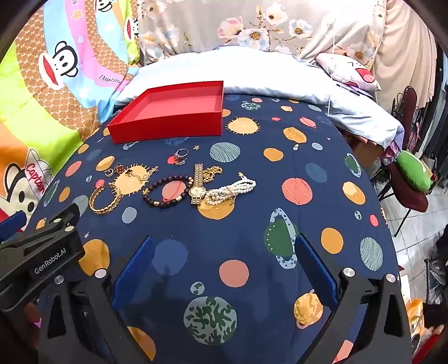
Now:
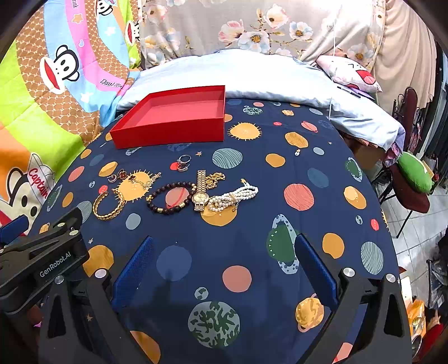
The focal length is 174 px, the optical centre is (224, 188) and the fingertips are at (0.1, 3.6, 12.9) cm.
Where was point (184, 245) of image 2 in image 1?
[180, 239]
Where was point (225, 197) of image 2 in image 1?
[222, 190]
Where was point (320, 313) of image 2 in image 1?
[319, 310]
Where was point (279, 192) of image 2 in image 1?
[277, 186]
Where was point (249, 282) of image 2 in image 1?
[246, 277]
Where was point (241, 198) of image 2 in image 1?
[238, 192]
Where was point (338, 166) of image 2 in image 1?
[337, 162]
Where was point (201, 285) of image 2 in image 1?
[197, 280]
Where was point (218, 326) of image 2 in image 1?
[214, 322]
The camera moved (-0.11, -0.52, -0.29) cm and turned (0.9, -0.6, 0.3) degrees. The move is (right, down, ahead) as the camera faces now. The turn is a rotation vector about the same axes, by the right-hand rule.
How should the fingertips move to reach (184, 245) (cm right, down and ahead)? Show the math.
In image 1: (180, 239)
Lens distortion: small
Corrected for the turn = (180, 239) rotated by (-0.9, 0.6, -0.3) degrees = (182, 242)
Shift in y = 242 - 245 = -3 px, too small to triangulate
Estimated depth ~ 19.0 cm
Right of the camera ~ -4.7 cm
Down from the camera ~ 6.6 cm
From the fingertips = (right, down, depth) - fingertips = (-4.7, 6.6, 19.0) - (0.1, 3.6, 12.9) = (-4.8, 3.0, 6.1) cm
If I closed now, would that point be between the fingertips? no
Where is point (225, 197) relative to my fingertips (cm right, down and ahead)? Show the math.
In image 1: (222, 190)
Lens distortion: small
Corrected for the turn = (222, 190) rotated by (-0.9, 0.6, -0.3) degrees = (224, 193)
Shift in y = 193 - 197 = -4 px, too small to triangulate
Estimated depth ~ 21.8 cm
Right of the camera = (x - centre x) * depth / focal length = (225 - 224) * 21.8 / 174 = 0.1 cm
Down from the camera = (y - centre y) * depth / focal length = (197 - 188) * 21.8 / 174 = 1.1 cm
From the fingertips = (right, down, depth) - fingertips = (0.1, 1.1, 21.8) - (0.1, 3.6, 12.9) = (0.0, -2.5, 8.9) cm
If I closed now, would that point be between the fingertips? no
